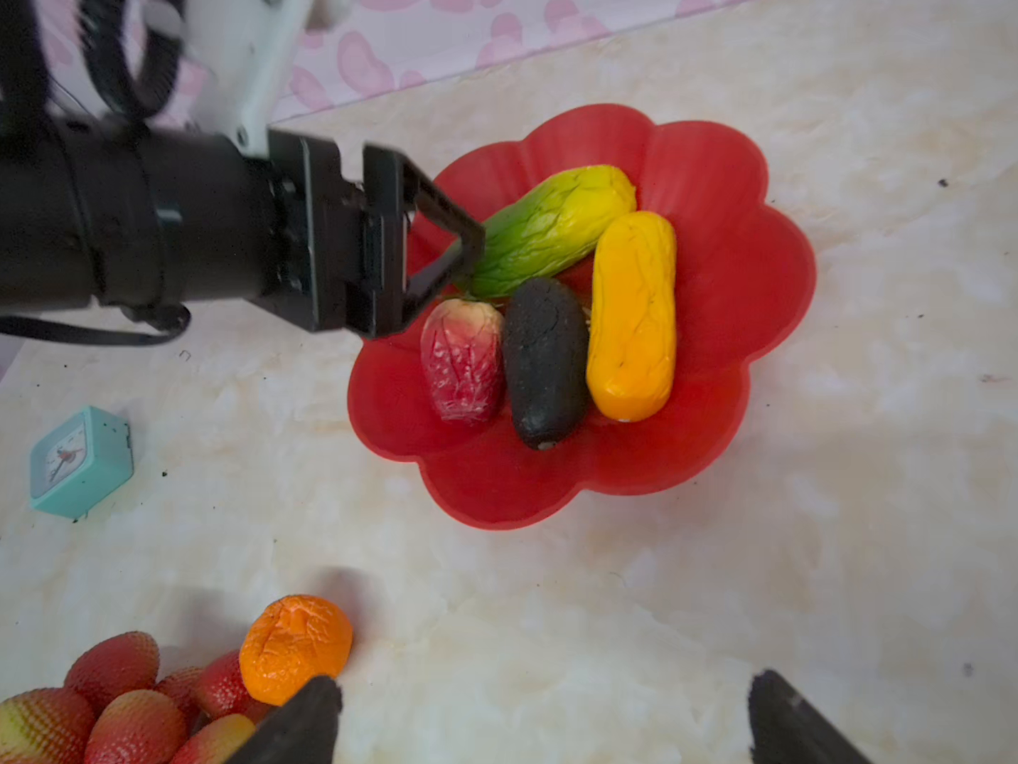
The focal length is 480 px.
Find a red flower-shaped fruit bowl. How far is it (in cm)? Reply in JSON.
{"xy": [692, 167], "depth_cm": 27.4}
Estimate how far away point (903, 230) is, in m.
0.265
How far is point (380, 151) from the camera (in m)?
0.182
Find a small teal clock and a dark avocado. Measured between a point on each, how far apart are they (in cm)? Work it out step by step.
Small teal clock: at (81, 457), depth: about 35.7 cm
Dark avocado: at (545, 318), depth: about 25.3 cm
Difference across the image: about 35.3 cm
Depth difference = 35.7 - 25.3 = 10.4 cm
Straight-line distance = sqrt(difference across the image^2 + depth difference^2) = sqrt(35.3^2 + 10.4^2) = 36.8 cm
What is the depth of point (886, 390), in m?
0.235
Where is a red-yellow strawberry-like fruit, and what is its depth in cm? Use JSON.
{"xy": [33, 733], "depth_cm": 20.1}
